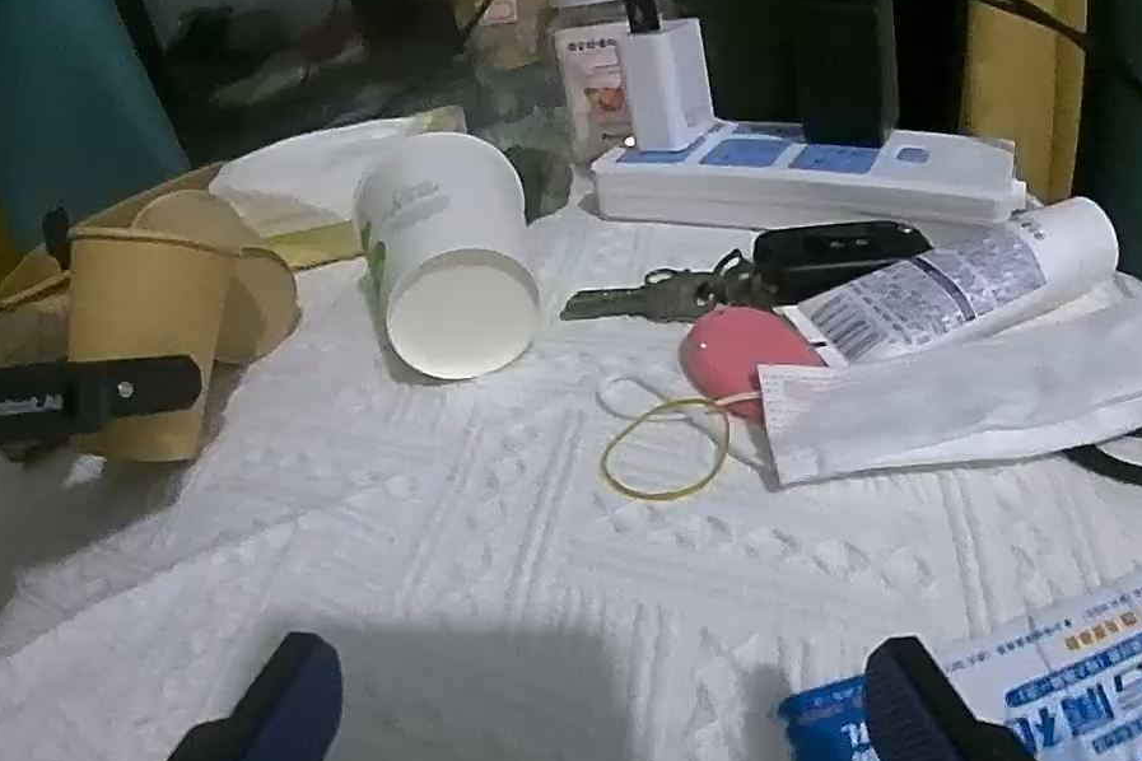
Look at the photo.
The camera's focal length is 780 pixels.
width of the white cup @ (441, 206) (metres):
0.056
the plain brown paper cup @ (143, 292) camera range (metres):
0.239
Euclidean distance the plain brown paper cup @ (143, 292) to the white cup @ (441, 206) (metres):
0.111
